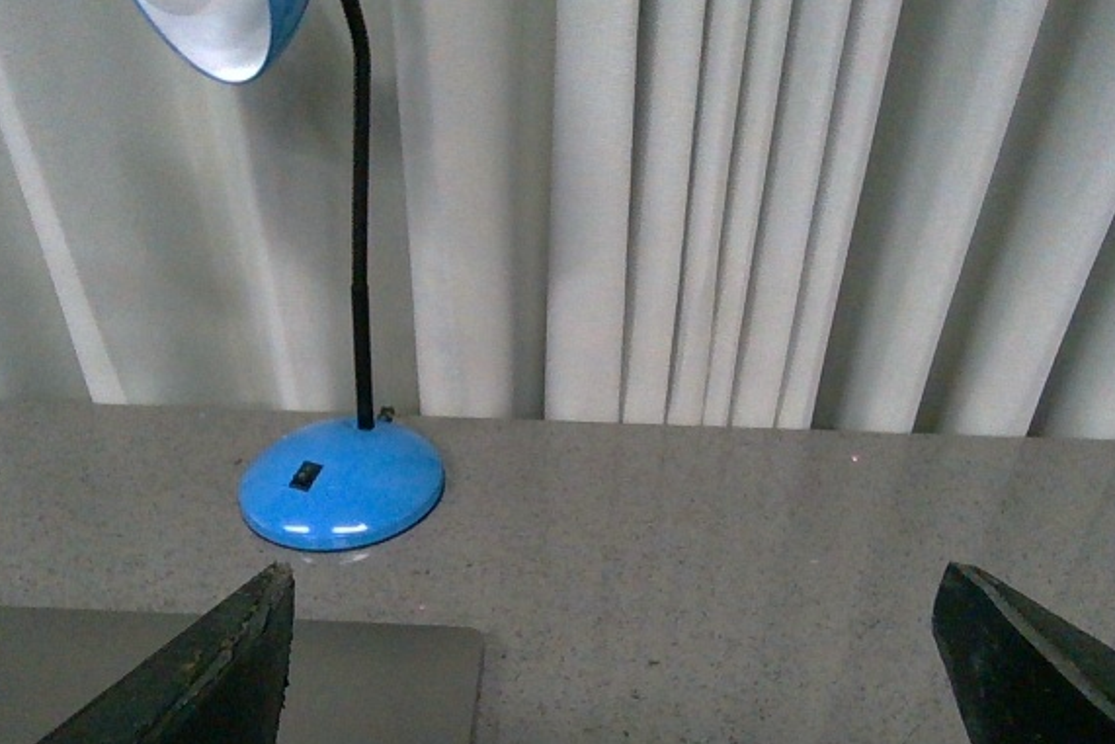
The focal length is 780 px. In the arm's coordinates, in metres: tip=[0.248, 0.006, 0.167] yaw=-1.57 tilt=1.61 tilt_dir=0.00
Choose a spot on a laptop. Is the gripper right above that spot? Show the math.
Laptop: pixel (373, 727)
Where the gripper would land: below the image
Offset right in the image ≈ -0.091 m
Offset up in the image ≈ 0.179 m
Image right, in the arm's axes = (cos(yaw), sin(yaw)) = (cos(-1.57), sin(-1.57)) = (0.001, -1.000)
Image up, in the arm's axes = (-sin(yaw), cos(yaw)) = (1.000, 0.001)
Move = offset right · image right + offset up · image up = -0.091 · (0.001, -1.000) + 0.179 · (1.000, 0.001) = (0.179, 0.091) m
Goal = tip + move = (0.248, 0.006) + (0.179, 0.091) = (0.427, 0.097) m
Distance to move = √(0.179² + 0.091²) = 0.201 m
Lined up (within 0.02 m)? 0.201 ≥ 0.02, so no
